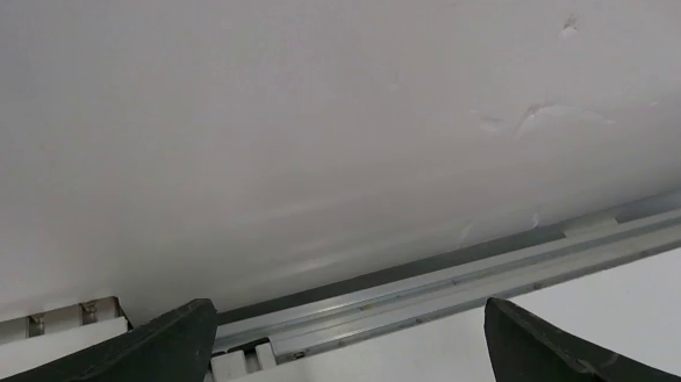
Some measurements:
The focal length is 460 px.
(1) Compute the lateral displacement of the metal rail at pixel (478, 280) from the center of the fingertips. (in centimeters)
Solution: right by 9.8
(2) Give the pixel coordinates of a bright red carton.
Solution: bright red carton not found
